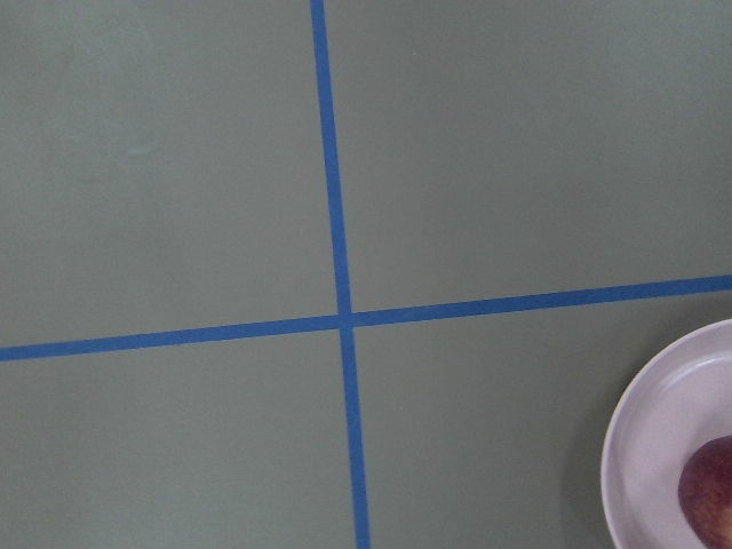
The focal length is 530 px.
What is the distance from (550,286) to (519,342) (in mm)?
44

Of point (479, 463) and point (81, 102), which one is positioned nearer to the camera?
point (479, 463)

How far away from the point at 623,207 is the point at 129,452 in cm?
38.7

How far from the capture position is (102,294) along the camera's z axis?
1.273ft

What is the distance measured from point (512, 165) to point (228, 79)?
0.703 ft

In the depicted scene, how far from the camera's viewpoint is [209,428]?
1.239 feet

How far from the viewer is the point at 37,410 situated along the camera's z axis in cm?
38.8

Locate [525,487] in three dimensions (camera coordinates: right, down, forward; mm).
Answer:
(108, 143, 359)

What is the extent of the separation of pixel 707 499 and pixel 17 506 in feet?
1.540

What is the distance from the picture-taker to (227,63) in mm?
389

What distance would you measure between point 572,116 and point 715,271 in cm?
14.2

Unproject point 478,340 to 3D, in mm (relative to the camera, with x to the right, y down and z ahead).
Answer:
(78, 44, 365)

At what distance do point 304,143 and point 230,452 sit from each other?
226 mm

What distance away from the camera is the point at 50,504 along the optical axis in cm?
38.4

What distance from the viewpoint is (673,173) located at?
360mm

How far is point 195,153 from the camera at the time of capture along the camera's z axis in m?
0.387

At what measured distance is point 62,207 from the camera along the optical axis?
0.393m

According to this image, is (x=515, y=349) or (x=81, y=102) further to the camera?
(x=81, y=102)

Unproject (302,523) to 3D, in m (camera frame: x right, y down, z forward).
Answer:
(-0.044, 0.172, 0.369)

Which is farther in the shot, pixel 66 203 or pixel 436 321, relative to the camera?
pixel 66 203

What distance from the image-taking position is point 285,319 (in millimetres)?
377
